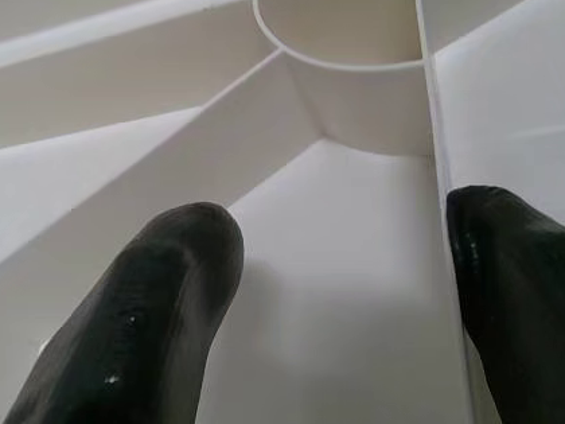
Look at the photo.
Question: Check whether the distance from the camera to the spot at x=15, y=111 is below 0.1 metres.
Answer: no

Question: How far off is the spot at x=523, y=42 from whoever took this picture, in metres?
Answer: It's about 0.129 metres away.

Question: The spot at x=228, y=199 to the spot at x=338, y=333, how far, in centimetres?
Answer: About 4.8 centimetres.

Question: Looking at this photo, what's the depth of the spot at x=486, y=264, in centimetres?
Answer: 8.1 centimetres, roughly.

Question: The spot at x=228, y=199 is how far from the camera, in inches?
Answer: Roughly 5.6 inches.

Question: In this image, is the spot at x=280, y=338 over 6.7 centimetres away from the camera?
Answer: yes

